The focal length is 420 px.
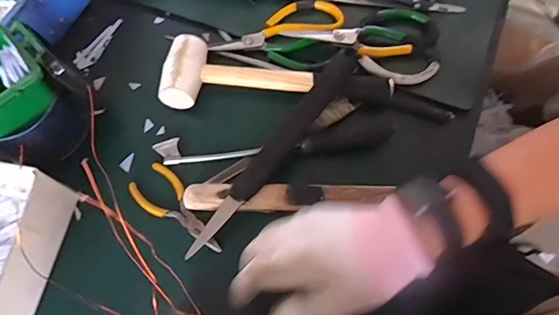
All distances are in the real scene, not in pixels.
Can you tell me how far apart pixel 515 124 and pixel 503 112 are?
42mm

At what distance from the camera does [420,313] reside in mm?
544

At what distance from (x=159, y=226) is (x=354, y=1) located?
0.369 metres

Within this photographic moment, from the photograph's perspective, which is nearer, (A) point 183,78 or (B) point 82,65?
(A) point 183,78

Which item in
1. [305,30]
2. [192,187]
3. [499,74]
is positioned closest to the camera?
[192,187]

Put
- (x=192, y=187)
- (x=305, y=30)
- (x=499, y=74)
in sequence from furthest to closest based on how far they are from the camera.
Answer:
(x=499, y=74)
(x=305, y=30)
(x=192, y=187)

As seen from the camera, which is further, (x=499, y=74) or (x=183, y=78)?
(x=499, y=74)

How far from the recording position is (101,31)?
56.9cm

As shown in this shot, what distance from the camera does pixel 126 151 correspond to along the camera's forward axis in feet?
1.597

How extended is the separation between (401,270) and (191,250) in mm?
208

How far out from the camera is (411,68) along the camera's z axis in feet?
1.658

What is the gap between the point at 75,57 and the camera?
54.5cm

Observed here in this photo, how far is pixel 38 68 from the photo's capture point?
15.44 inches

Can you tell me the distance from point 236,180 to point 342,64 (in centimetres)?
17.3

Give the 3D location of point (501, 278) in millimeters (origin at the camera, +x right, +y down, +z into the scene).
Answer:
(289, 157, 552)

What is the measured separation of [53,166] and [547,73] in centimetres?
96.7

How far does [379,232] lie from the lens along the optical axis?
321 millimetres

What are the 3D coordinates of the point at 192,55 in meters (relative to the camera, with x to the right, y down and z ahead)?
(-0.099, -0.115, 0.481)

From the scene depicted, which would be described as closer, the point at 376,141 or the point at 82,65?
the point at 376,141

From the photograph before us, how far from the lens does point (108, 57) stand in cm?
54.3

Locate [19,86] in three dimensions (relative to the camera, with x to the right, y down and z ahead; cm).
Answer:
(-23.7, -6.4, 38.6)

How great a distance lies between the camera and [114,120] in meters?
0.500

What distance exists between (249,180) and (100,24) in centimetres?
32.3
